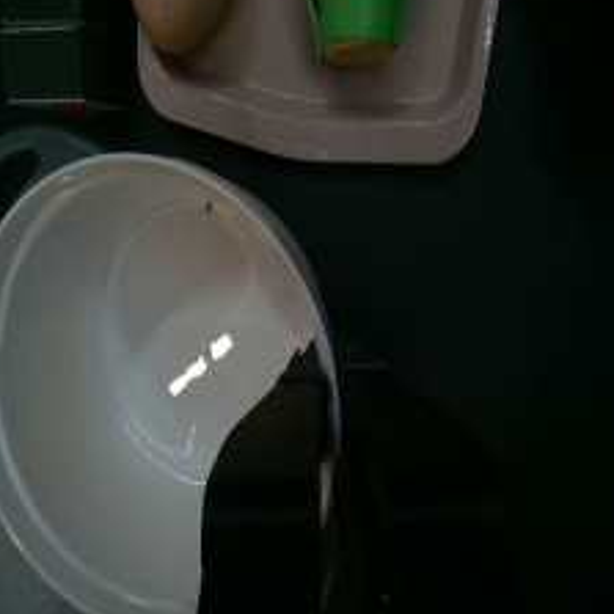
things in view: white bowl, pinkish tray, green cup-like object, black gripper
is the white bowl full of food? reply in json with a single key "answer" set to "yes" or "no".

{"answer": "no"}

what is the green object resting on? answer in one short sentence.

the green object is on the pinkish tray.

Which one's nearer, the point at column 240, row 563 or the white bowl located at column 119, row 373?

point at column 240, row 563

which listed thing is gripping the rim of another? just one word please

gripper

